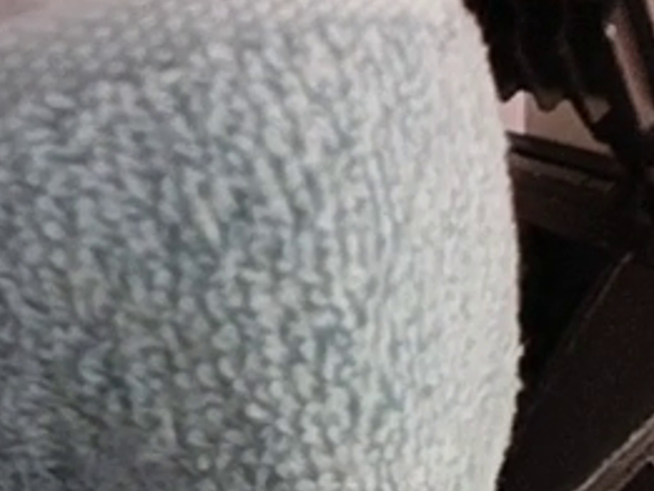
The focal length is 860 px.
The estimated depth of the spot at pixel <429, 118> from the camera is 6.8 centimetres.
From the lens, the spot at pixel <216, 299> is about 6.1 centimetres away.
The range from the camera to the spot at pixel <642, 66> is 9.9 centimetres.
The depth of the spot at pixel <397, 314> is 6.7 centimetres.
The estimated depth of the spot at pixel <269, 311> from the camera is 6.2 centimetres.
